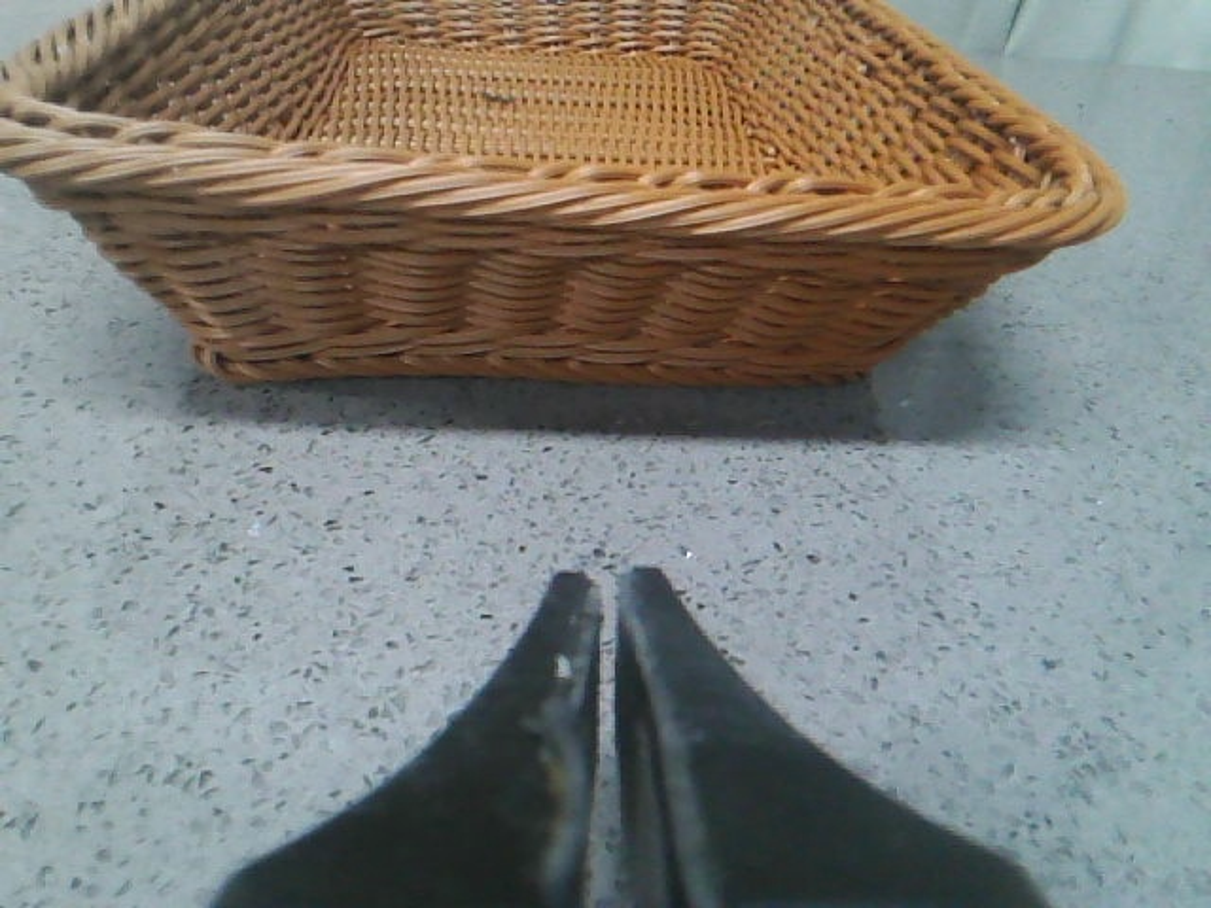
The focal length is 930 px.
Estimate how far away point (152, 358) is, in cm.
23.1
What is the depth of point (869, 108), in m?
0.302
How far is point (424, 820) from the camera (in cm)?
6.0
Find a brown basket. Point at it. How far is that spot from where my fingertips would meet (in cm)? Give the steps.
Where the fingertips would meet: pixel (603, 681), depth ≈ 11.6 cm
Brown basket: pixel (551, 265), depth ≈ 19.0 cm
Forward = object depth - fingertip depth = 19.0 - 11.6 = 7.4 cm
Right of the fingertips ≈ -1.1 cm
Down from the fingertips ≈ -6.4 cm
Straight-line distance = sqrt(forward^2 + right^2 + down^2) = sqrt(7.4^2 + (-1.1)^2 + (-6.4)^2) = 9.8 cm
